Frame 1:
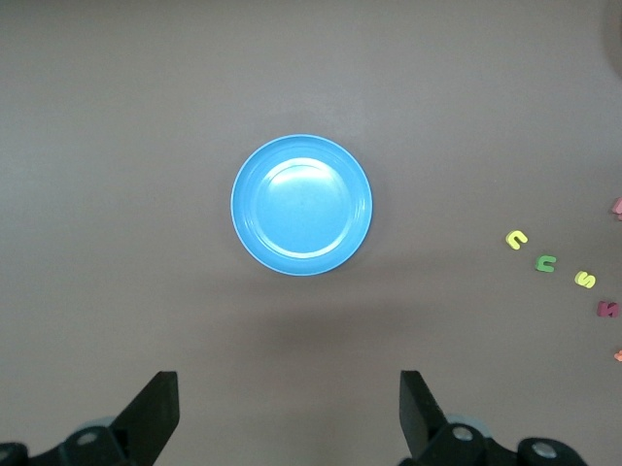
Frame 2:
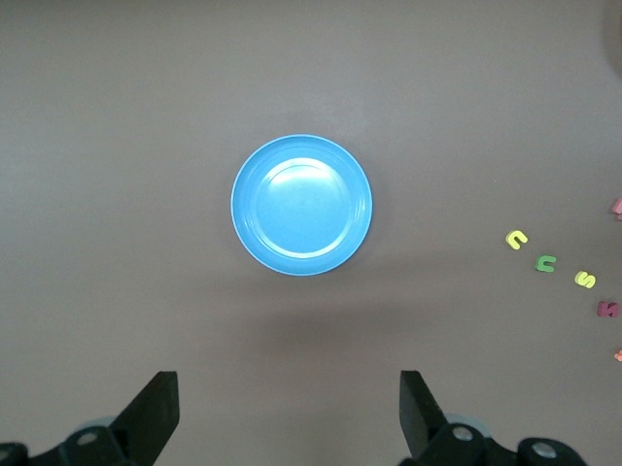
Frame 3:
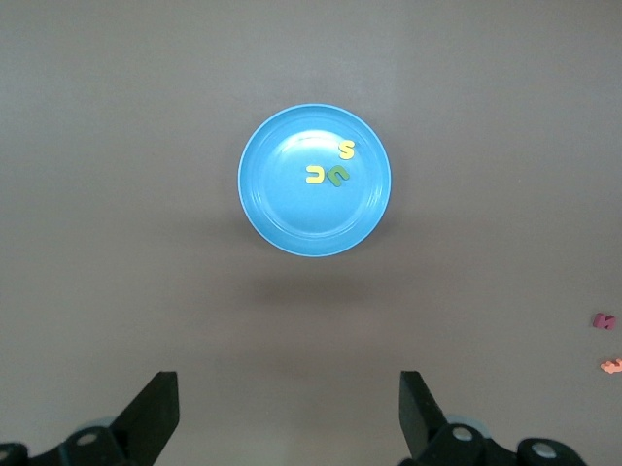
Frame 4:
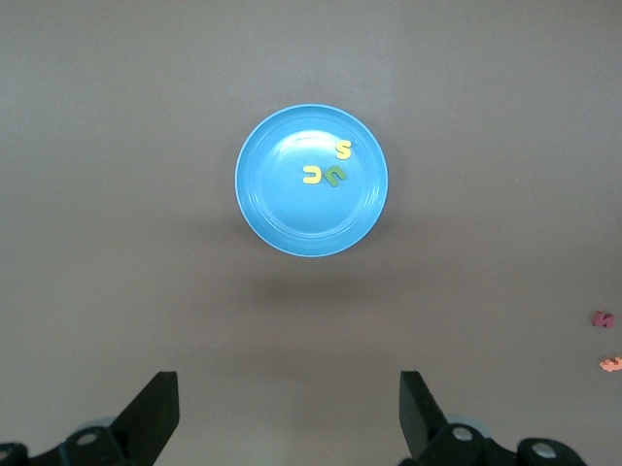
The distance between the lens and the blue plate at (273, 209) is 51.0 centimetres.
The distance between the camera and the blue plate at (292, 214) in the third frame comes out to 51.2 centimetres.
